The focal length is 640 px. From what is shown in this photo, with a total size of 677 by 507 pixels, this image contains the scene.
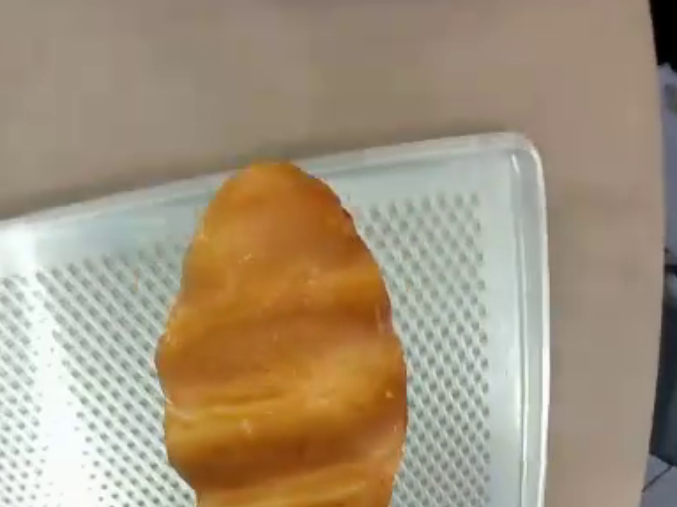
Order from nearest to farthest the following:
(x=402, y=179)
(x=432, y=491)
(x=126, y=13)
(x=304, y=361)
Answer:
1. (x=304, y=361)
2. (x=126, y=13)
3. (x=402, y=179)
4. (x=432, y=491)

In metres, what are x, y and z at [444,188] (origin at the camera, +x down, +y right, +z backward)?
(-0.031, 0.049, -0.294)

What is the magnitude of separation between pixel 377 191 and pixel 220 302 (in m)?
0.19

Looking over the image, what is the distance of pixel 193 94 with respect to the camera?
10.50 inches

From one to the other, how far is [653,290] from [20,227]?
326 millimetres

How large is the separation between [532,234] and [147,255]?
0.591 feet

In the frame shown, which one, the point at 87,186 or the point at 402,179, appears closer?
the point at 87,186

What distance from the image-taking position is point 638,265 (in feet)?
1.07

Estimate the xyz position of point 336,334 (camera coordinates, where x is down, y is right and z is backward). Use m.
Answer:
(0.013, 0.000, -0.106)

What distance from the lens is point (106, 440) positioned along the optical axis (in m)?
0.29

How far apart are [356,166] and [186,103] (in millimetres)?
78

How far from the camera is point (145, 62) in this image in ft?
0.85

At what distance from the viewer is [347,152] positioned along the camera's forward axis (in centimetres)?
27.8

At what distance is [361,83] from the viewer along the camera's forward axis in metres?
0.28

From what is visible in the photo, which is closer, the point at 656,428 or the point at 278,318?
the point at 278,318

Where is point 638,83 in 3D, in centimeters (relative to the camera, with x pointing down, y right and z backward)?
(-9.1, 15.7, -30.3)

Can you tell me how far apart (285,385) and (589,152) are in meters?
0.26

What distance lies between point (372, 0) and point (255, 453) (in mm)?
226

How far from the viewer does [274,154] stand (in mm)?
279

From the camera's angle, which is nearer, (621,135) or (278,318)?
(278,318)

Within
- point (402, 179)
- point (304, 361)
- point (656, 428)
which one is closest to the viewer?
point (304, 361)

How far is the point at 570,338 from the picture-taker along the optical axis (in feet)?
1.07

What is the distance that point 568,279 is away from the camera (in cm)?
31.9
